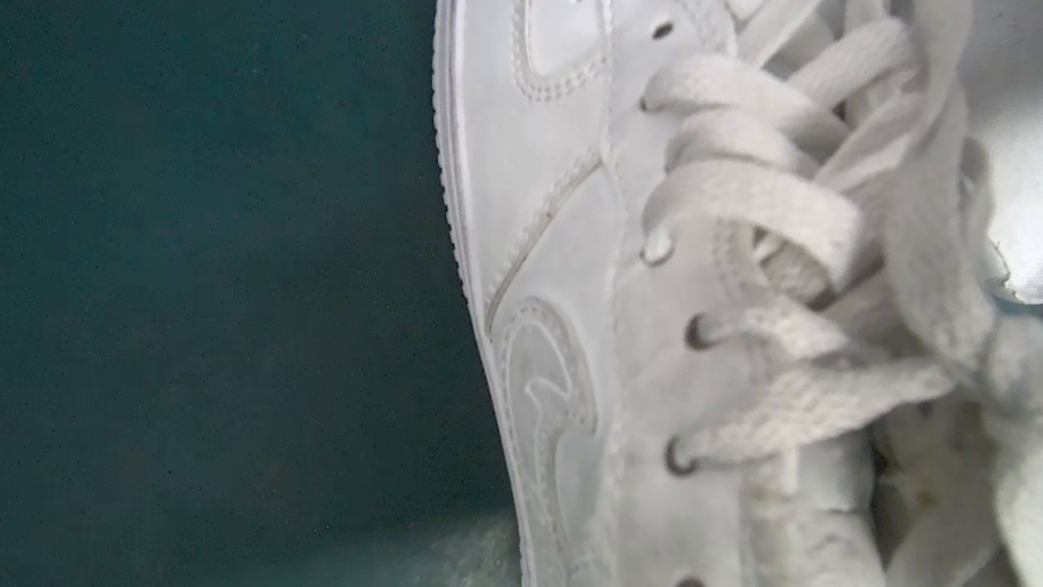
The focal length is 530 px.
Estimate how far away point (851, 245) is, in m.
0.077
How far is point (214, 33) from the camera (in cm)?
12.9
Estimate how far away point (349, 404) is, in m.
0.143
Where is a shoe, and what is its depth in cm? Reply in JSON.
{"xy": [718, 169], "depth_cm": 7.9}
